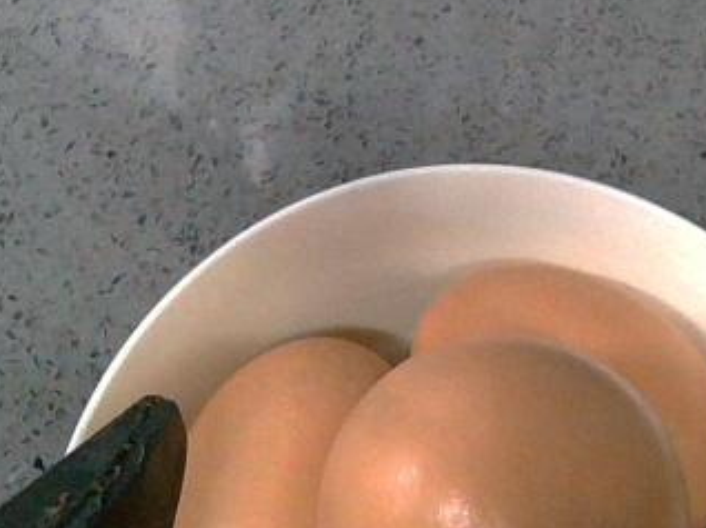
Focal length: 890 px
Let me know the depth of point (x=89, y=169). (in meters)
0.210
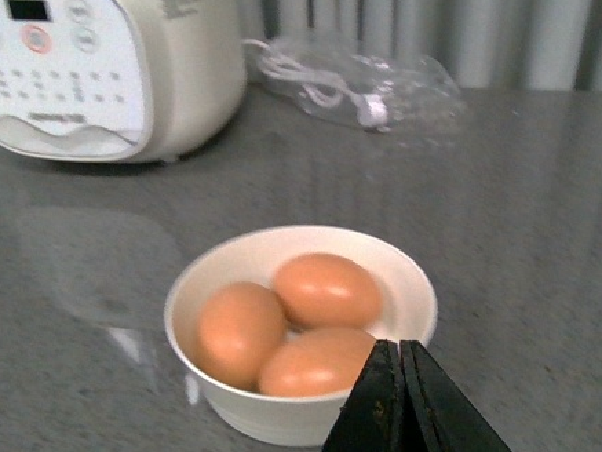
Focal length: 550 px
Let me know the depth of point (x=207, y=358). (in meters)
0.236
